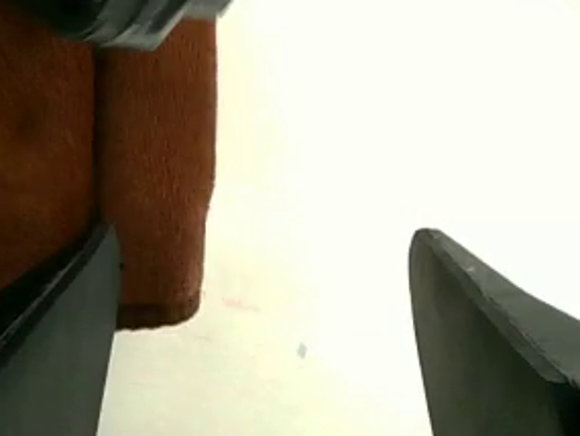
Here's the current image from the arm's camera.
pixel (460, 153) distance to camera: 30.5 centimeters
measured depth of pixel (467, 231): 31.8 centimeters
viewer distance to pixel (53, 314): 10.4 centimeters
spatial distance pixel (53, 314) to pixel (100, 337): 3.1 centimeters
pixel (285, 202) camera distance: 24.5 centimeters
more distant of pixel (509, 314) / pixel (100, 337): Pixel (100, 337)
